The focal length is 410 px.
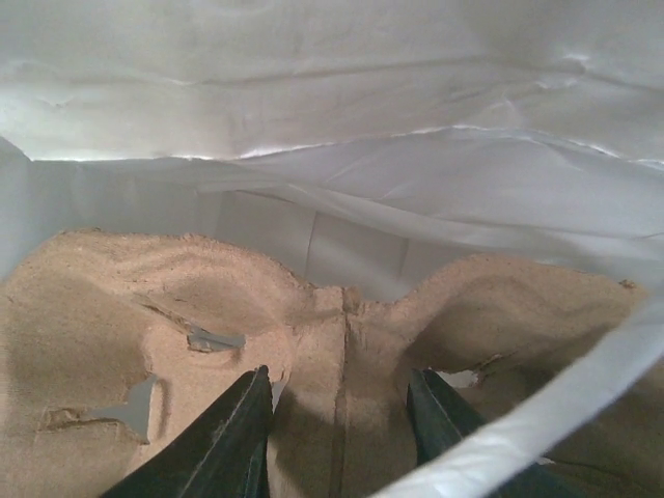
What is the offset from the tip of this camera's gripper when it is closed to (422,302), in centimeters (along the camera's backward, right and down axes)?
(1.2, 1.7, -2.2)

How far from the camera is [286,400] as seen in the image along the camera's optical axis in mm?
79

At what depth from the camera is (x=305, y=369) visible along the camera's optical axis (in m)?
0.08

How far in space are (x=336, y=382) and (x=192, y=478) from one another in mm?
30

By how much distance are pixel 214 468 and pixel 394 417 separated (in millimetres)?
36

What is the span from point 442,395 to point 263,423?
0.04m

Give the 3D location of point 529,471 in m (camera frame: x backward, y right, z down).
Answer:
(-0.055, 0.028, 0.030)

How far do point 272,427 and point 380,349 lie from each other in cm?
2.7

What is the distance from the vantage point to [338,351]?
3.05 inches

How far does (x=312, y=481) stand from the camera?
0.239ft

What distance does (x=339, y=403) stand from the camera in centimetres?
7.6

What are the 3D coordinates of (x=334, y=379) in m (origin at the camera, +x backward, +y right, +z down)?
(-0.076, 0.001, 0.024)

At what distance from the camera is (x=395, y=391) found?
8.3 cm

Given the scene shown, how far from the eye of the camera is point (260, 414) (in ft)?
0.27

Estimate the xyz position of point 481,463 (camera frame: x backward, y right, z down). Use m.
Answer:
(-0.058, 0.022, 0.030)

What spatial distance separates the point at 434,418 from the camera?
7.4 cm

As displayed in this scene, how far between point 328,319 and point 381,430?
0.92 inches

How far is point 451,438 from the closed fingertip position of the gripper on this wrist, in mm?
34

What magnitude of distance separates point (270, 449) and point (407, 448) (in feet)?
0.09

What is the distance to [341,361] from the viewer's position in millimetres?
77
